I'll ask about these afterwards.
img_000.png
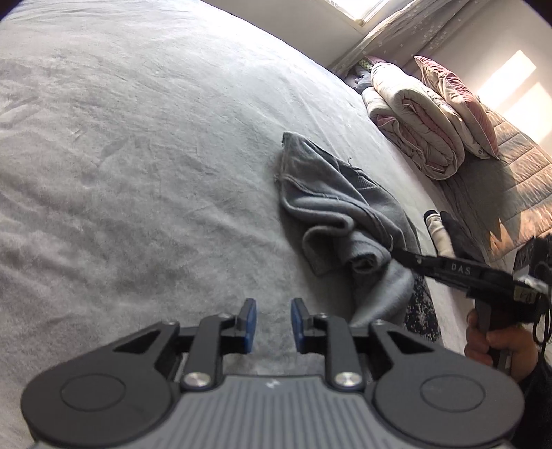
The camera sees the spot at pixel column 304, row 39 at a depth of 172.4 cm.
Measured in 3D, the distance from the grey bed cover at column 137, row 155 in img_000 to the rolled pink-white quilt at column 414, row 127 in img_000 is 107.1 cm.
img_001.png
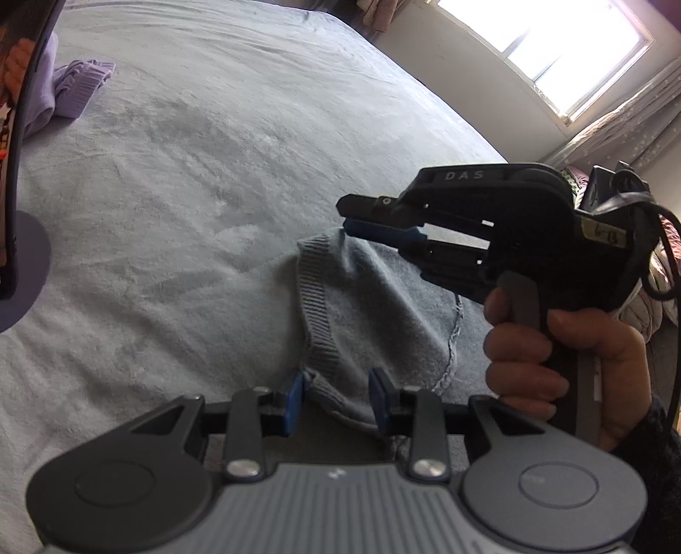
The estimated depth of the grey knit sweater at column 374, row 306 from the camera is 21.7 cm.
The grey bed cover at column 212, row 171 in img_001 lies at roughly 21.4 cm from the camera.
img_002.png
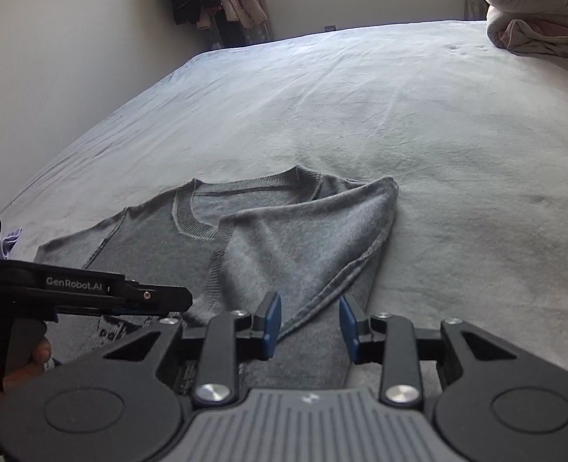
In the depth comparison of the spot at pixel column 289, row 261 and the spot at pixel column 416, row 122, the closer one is the spot at pixel column 289, row 261.
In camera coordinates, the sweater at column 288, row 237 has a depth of 28.9 cm.
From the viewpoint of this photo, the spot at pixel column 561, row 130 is 28.0 cm away.
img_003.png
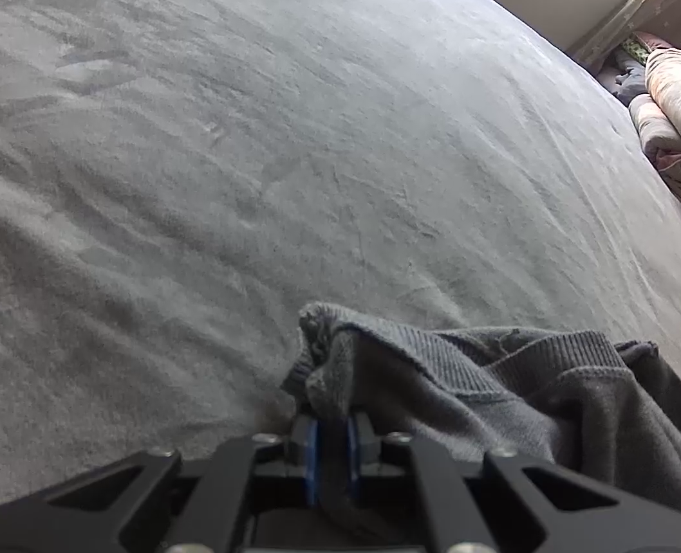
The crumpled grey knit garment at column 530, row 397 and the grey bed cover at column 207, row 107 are 21.5 cm apart.
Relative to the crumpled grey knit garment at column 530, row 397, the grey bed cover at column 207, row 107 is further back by 6.8 cm.
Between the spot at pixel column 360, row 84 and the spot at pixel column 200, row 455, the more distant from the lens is the spot at pixel column 360, row 84.
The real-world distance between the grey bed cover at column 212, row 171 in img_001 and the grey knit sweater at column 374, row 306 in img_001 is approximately 15.7 cm.
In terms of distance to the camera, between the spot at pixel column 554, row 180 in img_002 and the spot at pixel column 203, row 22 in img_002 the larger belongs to the spot at pixel column 203, row 22 in img_002.
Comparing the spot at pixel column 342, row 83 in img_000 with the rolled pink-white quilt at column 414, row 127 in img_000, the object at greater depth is the spot at pixel column 342, row 83 in img_000.
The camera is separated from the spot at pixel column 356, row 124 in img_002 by 42.9 cm.
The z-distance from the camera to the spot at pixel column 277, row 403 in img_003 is 16.4 cm.
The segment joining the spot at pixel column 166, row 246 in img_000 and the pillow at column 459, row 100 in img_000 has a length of 121.6 cm.
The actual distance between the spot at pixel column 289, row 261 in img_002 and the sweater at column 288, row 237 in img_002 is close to 2.9 cm.
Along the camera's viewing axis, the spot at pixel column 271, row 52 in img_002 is 109.9 cm out.
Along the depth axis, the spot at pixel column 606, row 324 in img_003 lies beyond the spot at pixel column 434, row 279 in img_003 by 7.9 cm.
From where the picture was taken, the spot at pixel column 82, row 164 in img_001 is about 15.3 cm away.
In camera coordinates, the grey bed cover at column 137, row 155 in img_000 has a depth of 18.5 cm.
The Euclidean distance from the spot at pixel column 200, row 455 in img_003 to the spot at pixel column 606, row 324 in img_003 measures 31.4 cm.
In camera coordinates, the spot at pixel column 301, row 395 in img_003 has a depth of 15.7 cm.
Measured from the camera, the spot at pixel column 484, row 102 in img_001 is 174.3 cm away.
